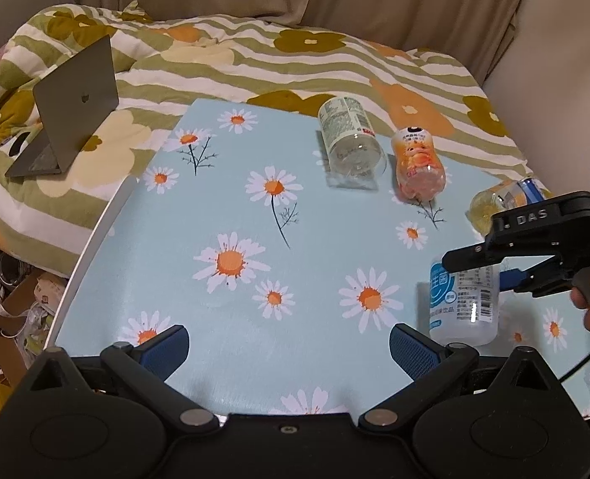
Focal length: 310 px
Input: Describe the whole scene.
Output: A light-blue surface with a daisy print stands next to a bed with striped, floral bedding. Several labelled containers are on its right side, and a black gripper is at one of them. An open laptop rests on the bed at the left.
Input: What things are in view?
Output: Bottles, a laptop, a table, bedding and grippers
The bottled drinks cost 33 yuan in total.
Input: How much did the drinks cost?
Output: 33 yuan
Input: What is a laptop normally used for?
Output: It is used for computing tasks such as browsing, writing and working.
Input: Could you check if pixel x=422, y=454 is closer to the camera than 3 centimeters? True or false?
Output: False.
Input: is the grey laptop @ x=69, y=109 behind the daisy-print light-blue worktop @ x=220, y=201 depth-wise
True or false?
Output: True.
